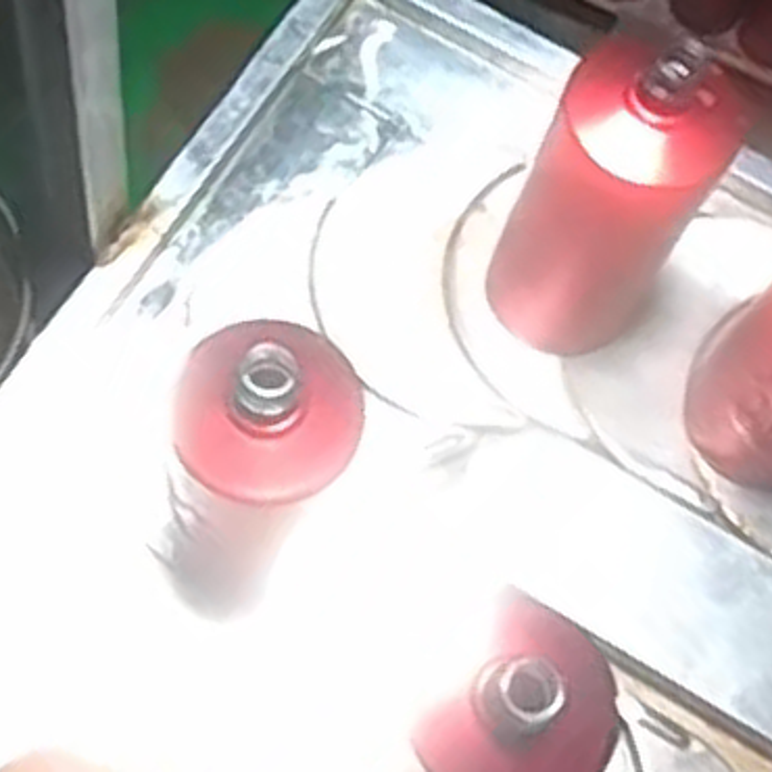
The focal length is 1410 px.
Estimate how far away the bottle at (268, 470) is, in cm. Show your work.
Edge pixels: (335, 345), (174, 590)
True size ≈ 13.7 cm
Apparent size = sqrt((335 - 174)^2 + (590 - 345)^2) = 293 px
Distance from the camera = focal length * true size / apparent size = 1410 * 13.7 / 293 = 65.9 cm
